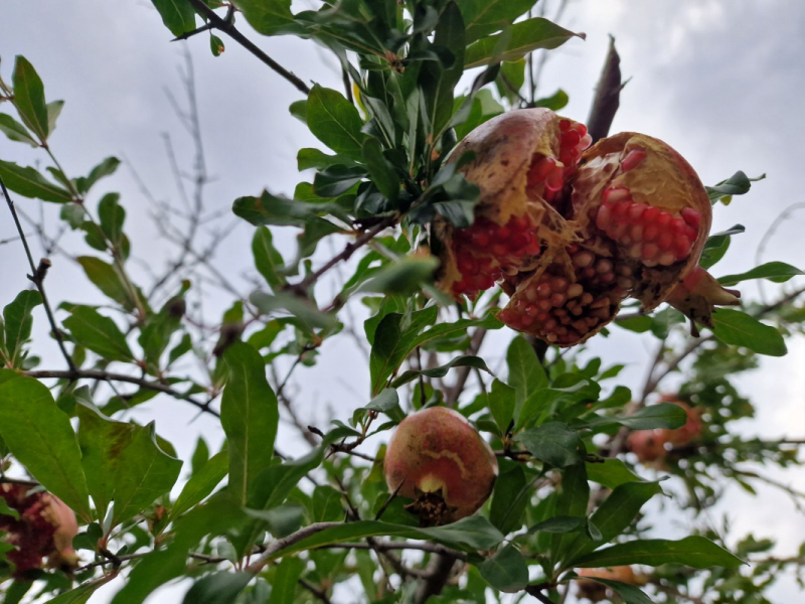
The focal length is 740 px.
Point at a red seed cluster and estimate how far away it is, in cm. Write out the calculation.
Position in the image: (558, 309)
Endpoints: (498, 314), (616, 308)
Size in the image = sqrt((616 - 498)**2 + (314 - 308)**2) = 118 px
Real size ~ 4.9 cm
Distance = focal length * real size / size in the image = 740 * 4.9 / 118 = 30.7 cm
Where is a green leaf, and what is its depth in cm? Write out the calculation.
Position in the image: (446, 536)
Endpoints: (271, 556), (498, 532)
Size in the image = sqrt((498 - 271)**2 + (556 - 532)**2) = 228 px
Real size ~ 8.0 cm
Distance = focal length * real size / size in the image = 740 * 8.0 / 228 = 26.0 cm
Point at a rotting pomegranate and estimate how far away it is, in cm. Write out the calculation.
Position in the image: (578, 227)
Endpoints: (439, 217), (732, 293)
Size in the image = sqrt((732 - 439)**2 + (293 - 217)**2) = 303 px
Real size ~ 11.9 cm
Distance = focal length * real size / size in the image = 740 * 11.9 / 303 = 29.1 cm
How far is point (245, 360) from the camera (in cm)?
26.4
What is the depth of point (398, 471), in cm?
33.4
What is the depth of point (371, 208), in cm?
27.7
